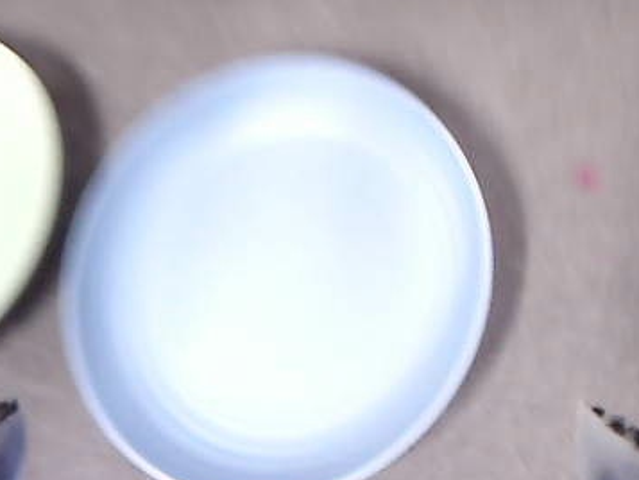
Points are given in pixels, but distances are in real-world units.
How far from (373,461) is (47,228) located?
0.20 meters

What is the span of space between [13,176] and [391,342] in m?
0.23

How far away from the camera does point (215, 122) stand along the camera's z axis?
1.325 feet

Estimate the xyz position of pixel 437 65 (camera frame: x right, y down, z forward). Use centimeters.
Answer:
(5.5, -8.1, 37.9)

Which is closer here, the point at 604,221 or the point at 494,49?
the point at 604,221

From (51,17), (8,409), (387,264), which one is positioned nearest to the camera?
(8,409)

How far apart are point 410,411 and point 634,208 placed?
0.406 feet

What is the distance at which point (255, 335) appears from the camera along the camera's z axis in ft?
1.22

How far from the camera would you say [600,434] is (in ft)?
0.40

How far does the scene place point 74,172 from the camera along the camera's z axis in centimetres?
43.4

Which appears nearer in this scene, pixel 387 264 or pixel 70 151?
pixel 387 264

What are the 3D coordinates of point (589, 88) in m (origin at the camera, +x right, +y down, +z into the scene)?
(0.116, -0.065, 0.350)

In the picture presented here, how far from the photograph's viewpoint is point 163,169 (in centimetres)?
41.4

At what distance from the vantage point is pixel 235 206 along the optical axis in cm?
39.4

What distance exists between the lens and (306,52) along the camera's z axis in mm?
405

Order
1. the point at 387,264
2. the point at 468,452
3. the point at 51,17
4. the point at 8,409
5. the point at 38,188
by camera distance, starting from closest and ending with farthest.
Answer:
the point at 8,409 < the point at 468,452 < the point at 387,264 < the point at 38,188 < the point at 51,17

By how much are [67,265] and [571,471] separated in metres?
0.27

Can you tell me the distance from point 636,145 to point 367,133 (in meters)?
0.12

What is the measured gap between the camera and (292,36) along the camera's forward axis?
1.345 ft

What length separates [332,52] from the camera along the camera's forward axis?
400 mm

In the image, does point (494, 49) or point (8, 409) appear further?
point (494, 49)

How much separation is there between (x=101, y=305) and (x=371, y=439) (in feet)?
0.50

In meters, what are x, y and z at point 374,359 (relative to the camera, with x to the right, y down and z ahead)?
(0.024, 0.052, 0.350)
